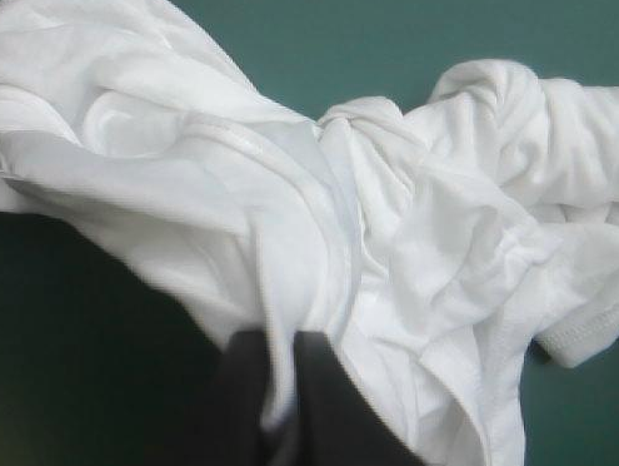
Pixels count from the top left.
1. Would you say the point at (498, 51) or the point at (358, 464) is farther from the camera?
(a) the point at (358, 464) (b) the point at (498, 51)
(b)
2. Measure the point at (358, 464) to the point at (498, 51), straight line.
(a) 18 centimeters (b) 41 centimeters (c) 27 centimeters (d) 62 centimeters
(c)
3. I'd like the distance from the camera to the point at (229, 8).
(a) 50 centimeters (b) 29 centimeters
(b)
